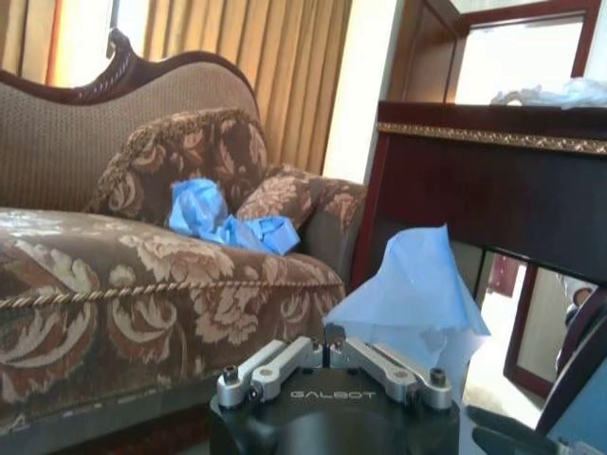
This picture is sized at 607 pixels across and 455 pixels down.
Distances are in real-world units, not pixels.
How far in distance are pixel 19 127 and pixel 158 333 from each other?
94.4 cm

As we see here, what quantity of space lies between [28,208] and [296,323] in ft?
3.210

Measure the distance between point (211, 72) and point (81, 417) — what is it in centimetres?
142.7

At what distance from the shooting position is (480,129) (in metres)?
0.513

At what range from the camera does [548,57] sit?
232.8cm

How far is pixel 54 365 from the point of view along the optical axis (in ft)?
1.684

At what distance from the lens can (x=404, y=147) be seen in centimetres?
60.7

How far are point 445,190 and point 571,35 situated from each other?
2573 millimetres

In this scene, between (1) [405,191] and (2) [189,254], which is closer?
(1) [405,191]

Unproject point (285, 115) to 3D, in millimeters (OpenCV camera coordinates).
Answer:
(-212, -810, 2906)

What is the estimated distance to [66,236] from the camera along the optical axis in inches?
24.58

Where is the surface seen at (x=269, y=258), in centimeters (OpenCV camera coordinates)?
(-11.8, 6.7, 96.8)

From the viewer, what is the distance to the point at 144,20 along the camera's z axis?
6.290ft

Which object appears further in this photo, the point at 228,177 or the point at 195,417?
the point at 228,177

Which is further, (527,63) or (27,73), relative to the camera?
(527,63)

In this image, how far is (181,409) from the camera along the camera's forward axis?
2.607 feet

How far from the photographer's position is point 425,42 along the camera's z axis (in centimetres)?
246.0

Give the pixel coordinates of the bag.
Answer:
[413,302]
